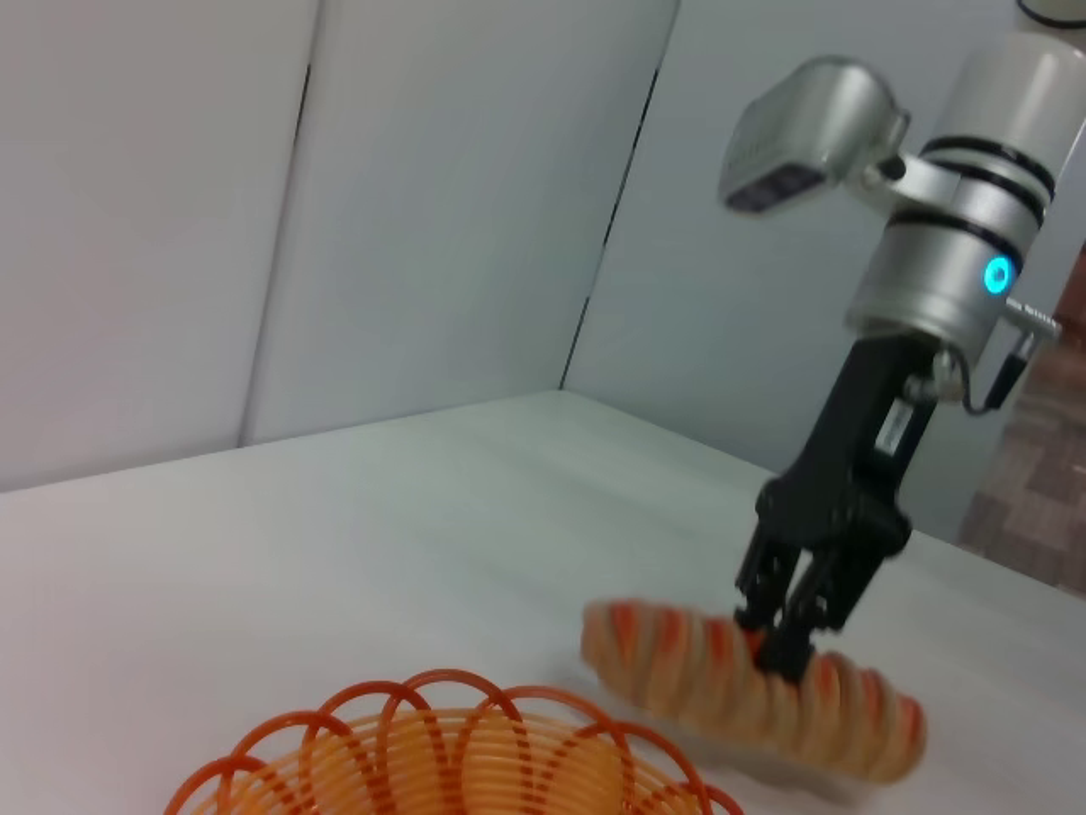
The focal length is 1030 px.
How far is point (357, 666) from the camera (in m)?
0.404
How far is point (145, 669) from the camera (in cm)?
36.8
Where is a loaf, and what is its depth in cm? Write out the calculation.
Position in the image: (754, 688)
Edge pixels: (583, 637), (925, 744)
Size in the image = √((925 − 583)² + (744 − 637)²) = 358 px
Real size ≈ 13.1 cm
Depth = focal length × real size ÷ size in the image = 1030 × 13.1 ÷ 358 = 37.7 cm
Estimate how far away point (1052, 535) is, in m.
2.951
